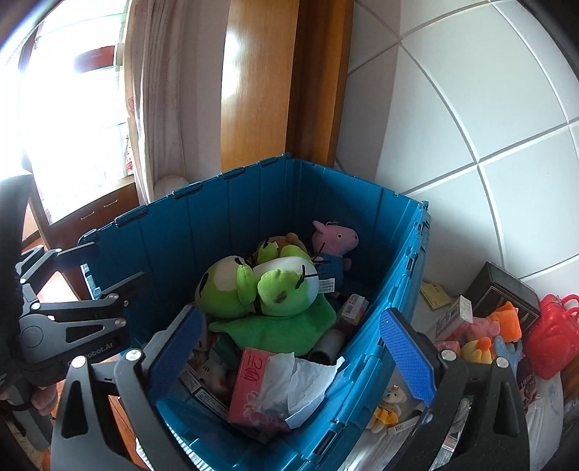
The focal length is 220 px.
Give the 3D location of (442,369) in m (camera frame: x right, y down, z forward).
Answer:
(0.061, 0.049, 0.062)

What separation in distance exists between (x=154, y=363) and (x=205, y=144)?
1.265 m

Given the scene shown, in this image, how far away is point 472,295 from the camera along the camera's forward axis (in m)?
0.522

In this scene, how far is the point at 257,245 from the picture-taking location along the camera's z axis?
0.605 meters

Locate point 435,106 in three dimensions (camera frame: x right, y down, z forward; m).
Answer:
(0.409, -0.386, 0.429)

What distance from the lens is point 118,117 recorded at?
3.067ft

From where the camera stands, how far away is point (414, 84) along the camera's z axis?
16.93 inches

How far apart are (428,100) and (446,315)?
0.615 metres

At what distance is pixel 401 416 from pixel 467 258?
52.6 cm

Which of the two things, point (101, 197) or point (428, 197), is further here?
point (101, 197)

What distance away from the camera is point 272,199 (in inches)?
23.14

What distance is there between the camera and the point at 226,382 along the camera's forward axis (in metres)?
0.331

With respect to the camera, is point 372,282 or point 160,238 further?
point 372,282

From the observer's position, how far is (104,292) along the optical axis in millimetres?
111

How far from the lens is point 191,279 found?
1.463 ft

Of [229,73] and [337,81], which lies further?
[229,73]

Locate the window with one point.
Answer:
(69, 109)

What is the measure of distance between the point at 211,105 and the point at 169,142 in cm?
37.4
